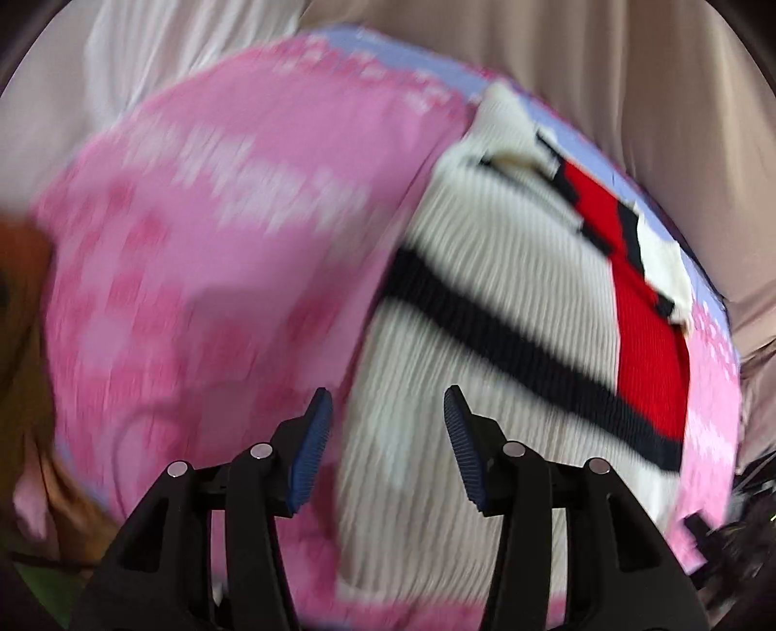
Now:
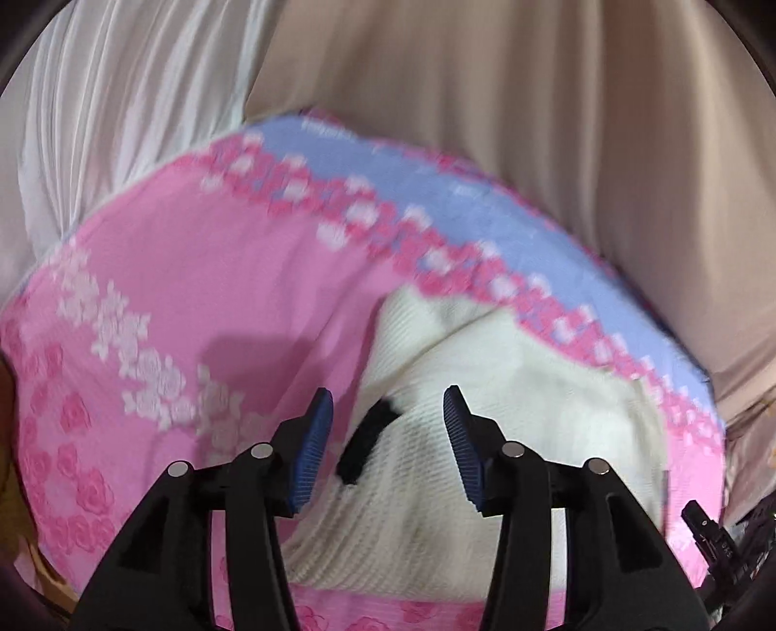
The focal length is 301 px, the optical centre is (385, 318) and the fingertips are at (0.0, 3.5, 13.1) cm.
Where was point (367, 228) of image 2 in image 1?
[443, 102]
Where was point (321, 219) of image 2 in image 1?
[404, 91]
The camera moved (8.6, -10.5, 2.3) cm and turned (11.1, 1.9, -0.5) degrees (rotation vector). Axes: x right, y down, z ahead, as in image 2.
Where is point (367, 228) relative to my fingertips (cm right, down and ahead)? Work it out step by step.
Same point in image 1: (443, 102)
Lens distortion: too large to triangulate
Depth by eye ≈ 33.4 cm
Right of the camera ≈ -2.1 cm
Down from the camera ≈ -10.3 cm
Offset = (right, down, depth) - fingertips = (-2.1, -10.3, 33.4) - (0.0, 3.5, 13.1) = (-2.1, -13.8, 20.3) cm
Would closing now pinch that exact spot? no
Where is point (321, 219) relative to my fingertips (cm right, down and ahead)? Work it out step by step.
Same point in image 1: (404, 91)
Lens distortion: too large to triangulate
Depth by eye ≈ 32.3 cm
Right of the camera ≈ -7.2 cm
Down from the camera ≈ -11.2 cm
Offset = (right, down, depth) - fingertips = (-7.2, -11.2, 32.3) - (0.0, 3.5, 13.1) = (-7.2, -14.7, 19.2) cm
Would closing now pinch that exact spot? no
